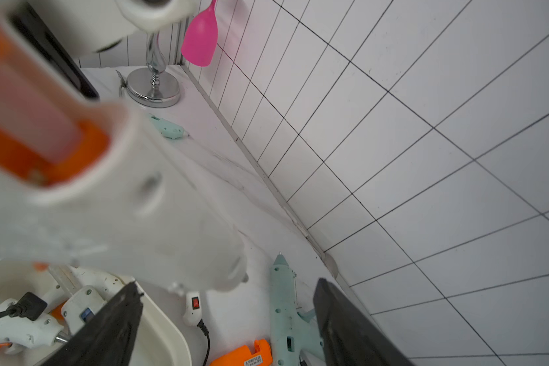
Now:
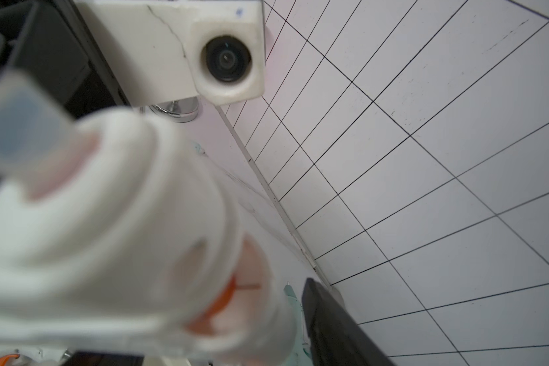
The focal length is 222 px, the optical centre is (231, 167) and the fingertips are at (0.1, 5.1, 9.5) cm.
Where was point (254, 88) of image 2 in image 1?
[183, 4]
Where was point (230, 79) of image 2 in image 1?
out of view
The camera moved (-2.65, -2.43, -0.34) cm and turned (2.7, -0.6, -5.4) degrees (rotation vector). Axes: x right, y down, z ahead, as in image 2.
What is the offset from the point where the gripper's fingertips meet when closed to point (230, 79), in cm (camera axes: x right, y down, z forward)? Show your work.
Same point in image 1: out of view, so can't triangulate
Depth by eye ≈ 9.8 cm
Right of the camera ≈ -0.1 cm
Down from the camera ≈ -3.6 cm
Offset = (right, down, depth) - fingertips = (-0.1, -3.6, 9.8) - (0.1, 5.1, 9.5) = (-0.2, -8.7, 0.3) cm
Is that point where the fingertips would close? no
